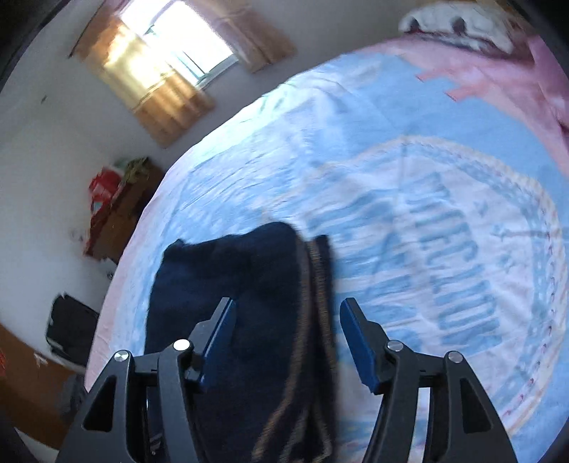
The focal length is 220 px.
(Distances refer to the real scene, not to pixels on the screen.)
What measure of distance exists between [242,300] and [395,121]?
29.1 cm

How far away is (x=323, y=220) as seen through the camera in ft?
0.73

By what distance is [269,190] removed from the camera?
1.022 feet

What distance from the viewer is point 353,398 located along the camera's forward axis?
4.64 inches

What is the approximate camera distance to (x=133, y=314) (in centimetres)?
38.4

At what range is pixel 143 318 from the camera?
33.9 cm

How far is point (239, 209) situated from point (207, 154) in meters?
0.50

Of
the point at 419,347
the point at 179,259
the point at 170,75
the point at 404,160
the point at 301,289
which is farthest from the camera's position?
the point at 170,75

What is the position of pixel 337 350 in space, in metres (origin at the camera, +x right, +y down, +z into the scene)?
(0.038, 0.080, 0.146)

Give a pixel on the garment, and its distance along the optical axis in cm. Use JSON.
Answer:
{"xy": [227, 277], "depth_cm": 18.7}

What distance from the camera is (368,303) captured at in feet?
0.50

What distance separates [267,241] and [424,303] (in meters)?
0.13

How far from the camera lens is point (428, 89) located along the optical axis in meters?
0.23

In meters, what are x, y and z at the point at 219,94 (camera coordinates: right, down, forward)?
(-0.561, -1.266, 1.456)

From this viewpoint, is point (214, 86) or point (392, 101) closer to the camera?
point (392, 101)

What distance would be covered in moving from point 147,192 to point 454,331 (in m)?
2.44

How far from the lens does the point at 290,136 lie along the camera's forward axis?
37.8 centimetres

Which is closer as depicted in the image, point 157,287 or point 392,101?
point 157,287

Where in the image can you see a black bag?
(70, 331)
